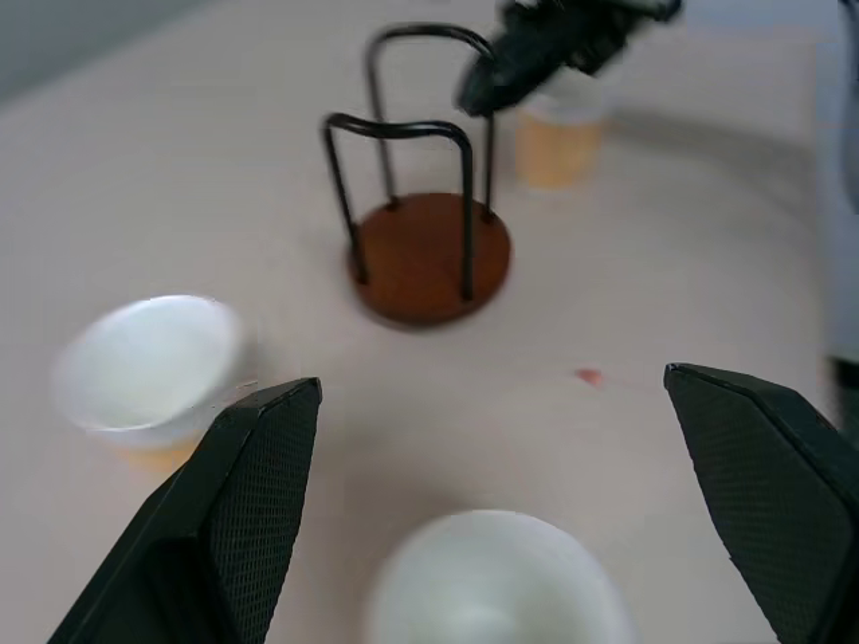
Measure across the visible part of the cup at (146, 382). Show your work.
Actual size ≈ 7.7 cm
Endpoints: (95, 435), (223, 305)
Apparent size = √((223 - 95)² + (435 - 305)²) = 182 px
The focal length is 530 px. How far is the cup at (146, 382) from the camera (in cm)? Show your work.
Depth = focal length × actual size / apparent size = 530 × 7.7 / 182 = 22.4 cm
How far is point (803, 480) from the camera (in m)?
0.065
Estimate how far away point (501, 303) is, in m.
0.344
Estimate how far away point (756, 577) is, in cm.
7.6
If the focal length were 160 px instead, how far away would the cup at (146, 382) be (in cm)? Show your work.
Depth = focal length × actual size / apparent size = 160 × 7.7 / 182 = 6.8 cm
